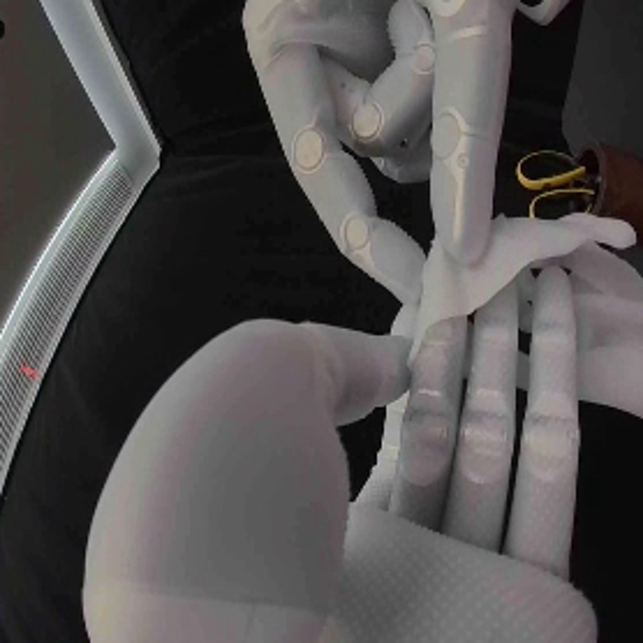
[request] I want the one farther from the camera, the point at <95, 170> or the point at <422, 202>.
[reply] point at <95, 170>
[request] From where this photo was taken, how far away is the point at <197, 142>, in cm?
[reply] 124.8
[request] Has the point at <132, 151> got more than 200 cm of space between it and the camera?
[reply] No
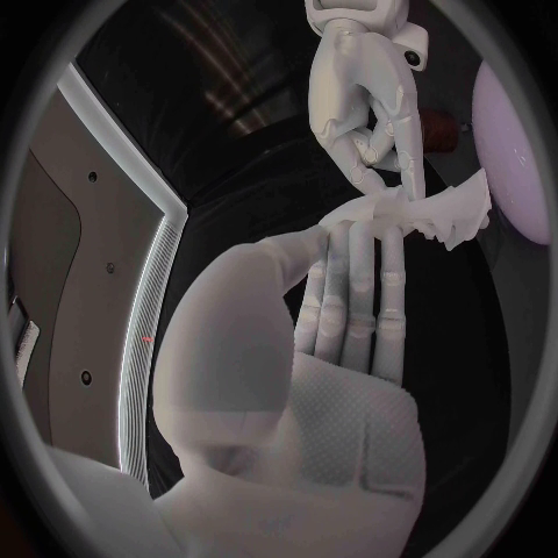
[request] I want the one farther from the camera, the point at <291, 195> or the point at <173, 269>.
[reply] point at <173, 269>
[request] From where this photo was taken, how far away is the point at <181, 149>, in cm?
[reply] 88.4
[request] Has the point at <277, 217> got more than 30 cm of space between it and the camera?
[reply] Yes
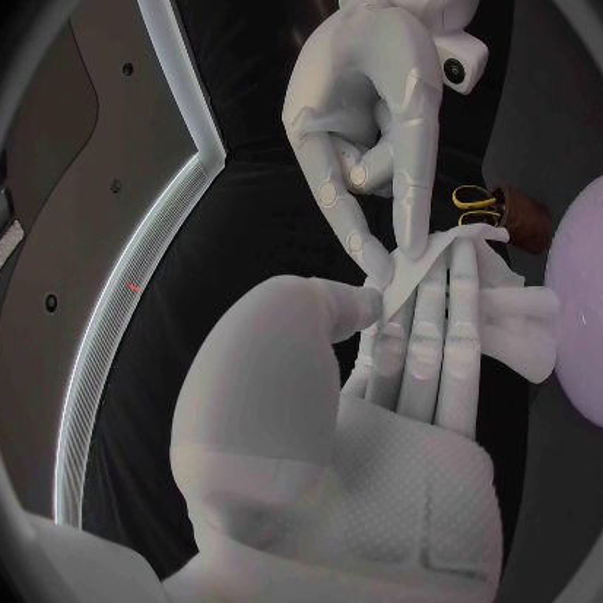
[request] I want the one farther from the camera, the point at <259, 232> or the point at <181, 224>.
[reply] point at <181, 224>
[request] From where this photo was taken, how far away is the point at <285, 184>, in cm?
[reply] 94.0
[request] Has the point at <248, 279> got more than 60 cm of space between it and the camera?
[reply] Yes
